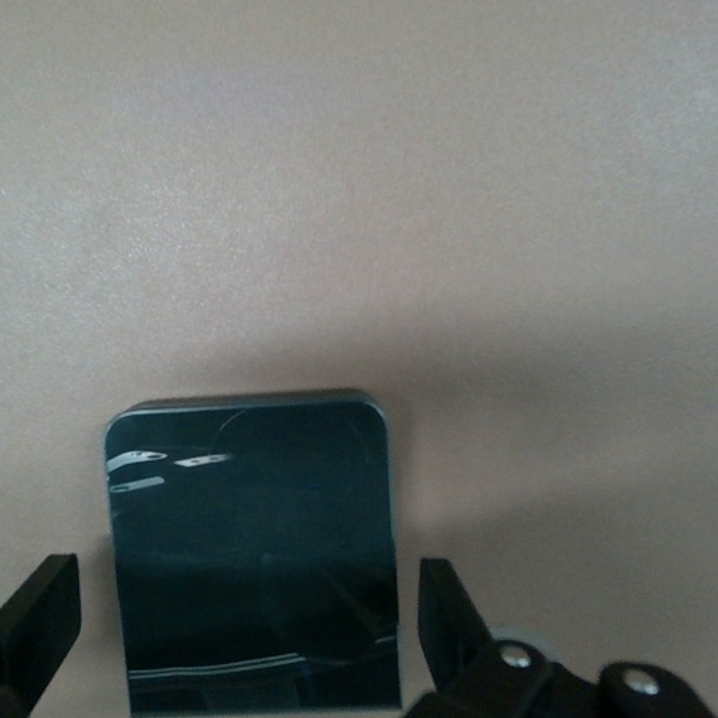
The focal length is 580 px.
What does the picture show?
A dark, glossy panel with rounded corners lies on a plain beige surface between black gripper fingers.
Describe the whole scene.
A plain beige surface fills most of the view, with soft shadows across it. A shiny dark panel with rounded corners sits near the bottom, reflecting some light. Black gripper fingers come in on either side of it.
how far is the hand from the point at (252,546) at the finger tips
roughly 0.7 inches
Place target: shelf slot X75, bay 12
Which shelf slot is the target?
The target shelf slot is X75.
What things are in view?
A glossy dark panel, black gripper fingers with silvery screws, and a beige surface.
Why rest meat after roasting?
Resting lets the juices settle so less runs out when the meat is cut.
